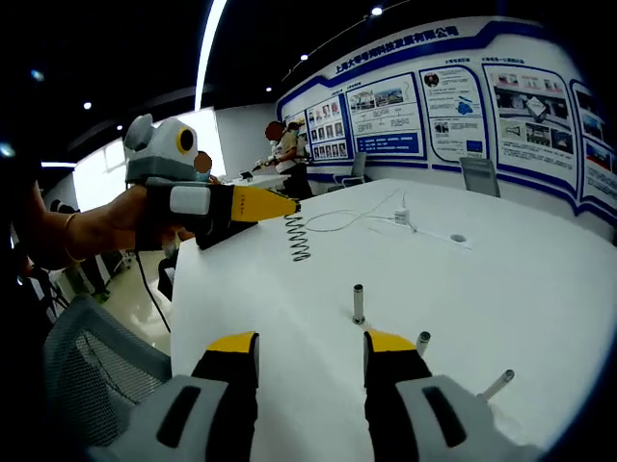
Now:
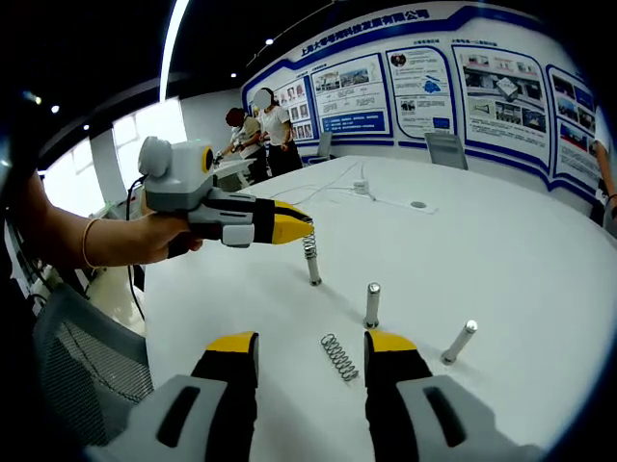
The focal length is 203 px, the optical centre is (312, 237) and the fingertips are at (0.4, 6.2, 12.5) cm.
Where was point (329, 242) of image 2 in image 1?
[372, 275]
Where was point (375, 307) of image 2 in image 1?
[423, 351]
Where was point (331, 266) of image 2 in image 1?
[374, 301]
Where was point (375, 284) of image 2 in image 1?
[426, 333]
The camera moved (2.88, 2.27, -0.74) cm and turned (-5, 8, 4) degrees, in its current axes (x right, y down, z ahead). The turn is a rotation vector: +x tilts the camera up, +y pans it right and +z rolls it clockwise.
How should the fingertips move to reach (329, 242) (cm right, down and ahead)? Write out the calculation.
Same point in image 1: (372, 275)
Lens distortion: too large to triangulate
Depth by eye ≈ 36.5 cm
Right of the camera = (x - centre x) * depth / focal length = (329 - 312) * 36.5 / 203 = 3.1 cm
Down from the camera = (y - centre y) * depth / focal length = (242 - 237) * 36.5 / 203 = 0.9 cm
From the fingertips = (right, down, depth) - fingertips = (3.1, 0.9, 36.5) - (0.4, 6.2, 12.5) = (2.7, -5.3, 24.0) cm
Between the fingers? no
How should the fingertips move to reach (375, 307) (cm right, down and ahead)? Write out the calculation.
Same point in image 1: (423, 351)
Lens distortion: too large to triangulate
Depth by eye ≈ 18.1 cm
Right of the camera ≈ 6.1 cm
Down from the camera ≈ 6.7 cm
From the fingertips = (right, down, depth) - fingertips = (6.1, 6.7, 18.1) - (0.4, 6.2, 12.5) = (5.7, 0.5, 5.6) cm
Between the fingers? no
